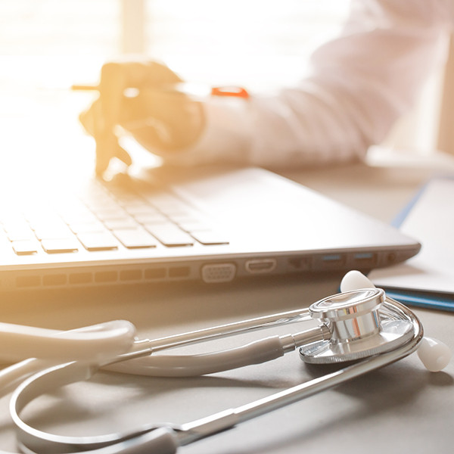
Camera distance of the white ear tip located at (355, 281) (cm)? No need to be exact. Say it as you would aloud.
Thirty-seven centimetres.
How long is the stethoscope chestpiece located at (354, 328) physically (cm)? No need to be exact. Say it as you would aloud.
Four centimetres.
